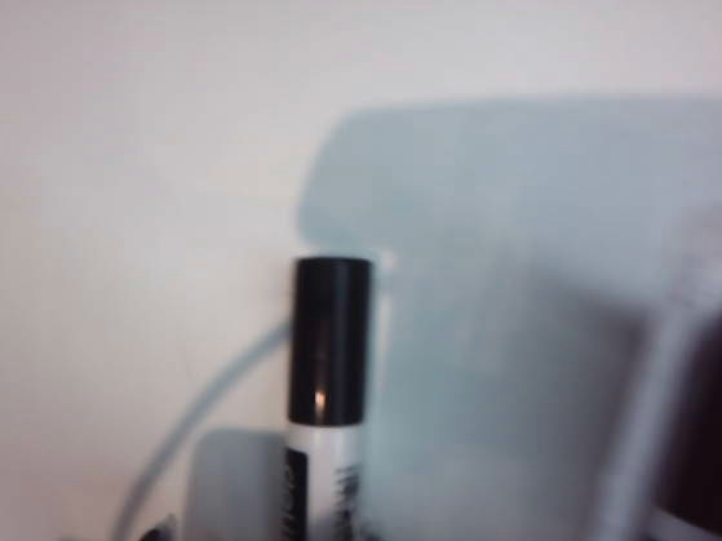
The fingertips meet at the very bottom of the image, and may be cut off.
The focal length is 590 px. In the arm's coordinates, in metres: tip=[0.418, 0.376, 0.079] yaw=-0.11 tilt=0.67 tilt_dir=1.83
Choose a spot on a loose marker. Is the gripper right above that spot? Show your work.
Loose marker: at (327, 387)
Spot straight below the gripper: (296, 508)
Error right in the image ≈ 0.007 m
Error up in the image ≈ 0.023 m
Image right, in the arm's axes = (cos(yaw), sin(yaw)) = (cos(-0.11), sin(-0.11)) = (0.994, -0.110)
Image up, in the arm's axes = (-sin(yaw), cos(yaw)) = (0.110, 0.994)
Move = error right * image right + error up * image up = 0.007 * (0.994, -0.110) + 0.023 * (0.110, 0.994) = (0.009, 0.022) m
New position = tip + move = (0.418, 0.376) + (0.009, 0.022) = (0.427, 0.398) m
Distance to move = sqrt(0.009^2 + 0.022^2) = 0.024 m
Lined up (within 0.02 m)? 0.024 >= 0.02, so no
